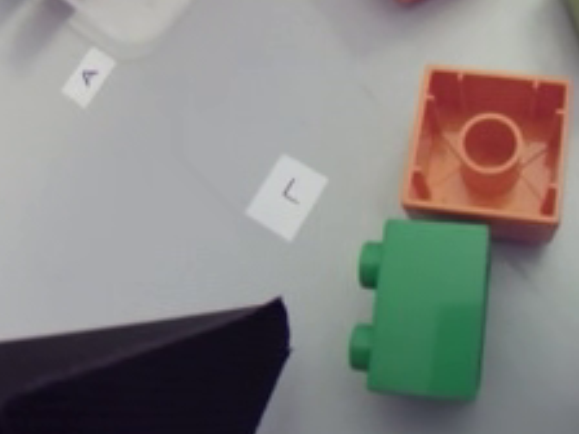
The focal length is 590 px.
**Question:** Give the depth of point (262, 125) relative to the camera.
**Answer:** around 154 mm

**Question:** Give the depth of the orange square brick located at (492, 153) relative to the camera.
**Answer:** around 119 mm

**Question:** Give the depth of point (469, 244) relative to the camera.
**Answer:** around 99 mm

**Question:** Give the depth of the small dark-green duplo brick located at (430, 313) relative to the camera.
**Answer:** around 98 mm

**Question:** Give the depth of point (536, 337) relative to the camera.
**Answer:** around 119 mm

